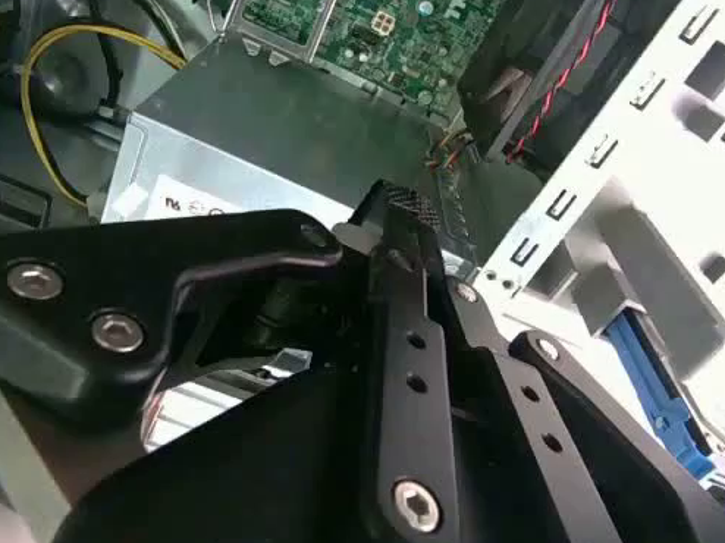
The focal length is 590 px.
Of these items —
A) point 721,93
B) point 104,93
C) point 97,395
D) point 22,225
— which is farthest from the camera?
point 104,93

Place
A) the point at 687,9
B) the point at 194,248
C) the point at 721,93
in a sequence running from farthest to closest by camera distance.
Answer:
1. the point at 721,93
2. the point at 687,9
3. the point at 194,248

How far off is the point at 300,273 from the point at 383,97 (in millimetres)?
253

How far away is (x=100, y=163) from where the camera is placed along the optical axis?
34.0cm

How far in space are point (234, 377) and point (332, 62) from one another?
0.593ft

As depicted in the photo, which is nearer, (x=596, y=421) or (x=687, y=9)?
(x=596, y=421)

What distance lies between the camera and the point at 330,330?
4.48 inches

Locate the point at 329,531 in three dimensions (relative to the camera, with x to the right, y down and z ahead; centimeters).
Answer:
(-0.4, 2.9, 6.6)

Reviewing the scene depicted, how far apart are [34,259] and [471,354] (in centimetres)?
7.1

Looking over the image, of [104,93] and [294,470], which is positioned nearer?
[294,470]

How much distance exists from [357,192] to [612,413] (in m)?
0.148

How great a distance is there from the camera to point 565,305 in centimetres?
43.2

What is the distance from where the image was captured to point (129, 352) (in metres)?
0.069

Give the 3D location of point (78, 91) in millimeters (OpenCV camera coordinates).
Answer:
(-173, -109, 347)

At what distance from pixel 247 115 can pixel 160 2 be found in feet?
0.423

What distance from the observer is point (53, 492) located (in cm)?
6.2

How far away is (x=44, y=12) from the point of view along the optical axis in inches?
12.41

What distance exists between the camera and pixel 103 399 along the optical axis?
6.7 cm

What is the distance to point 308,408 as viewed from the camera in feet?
0.270

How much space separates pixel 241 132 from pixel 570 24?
12.4cm

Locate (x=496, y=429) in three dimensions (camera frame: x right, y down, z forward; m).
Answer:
(0.021, 0.024, 0.090)

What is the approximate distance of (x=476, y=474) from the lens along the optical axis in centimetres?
8.2

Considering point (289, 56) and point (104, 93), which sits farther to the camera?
point (104, 93)
